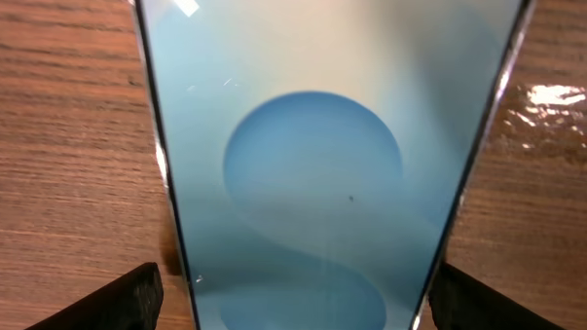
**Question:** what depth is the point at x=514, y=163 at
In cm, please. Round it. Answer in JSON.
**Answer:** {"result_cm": 8}

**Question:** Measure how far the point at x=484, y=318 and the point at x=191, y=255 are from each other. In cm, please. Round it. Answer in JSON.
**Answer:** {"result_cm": 8}

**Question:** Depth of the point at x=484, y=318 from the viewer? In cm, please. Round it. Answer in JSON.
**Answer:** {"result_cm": 7}

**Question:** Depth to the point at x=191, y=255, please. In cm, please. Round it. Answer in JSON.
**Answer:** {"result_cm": 9}

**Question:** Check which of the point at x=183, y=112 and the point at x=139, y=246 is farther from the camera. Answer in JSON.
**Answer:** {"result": "point at x=139, y=246"}

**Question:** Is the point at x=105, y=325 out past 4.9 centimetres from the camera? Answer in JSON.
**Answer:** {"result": true}

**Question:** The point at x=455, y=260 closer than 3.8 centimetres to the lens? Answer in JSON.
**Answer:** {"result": false}

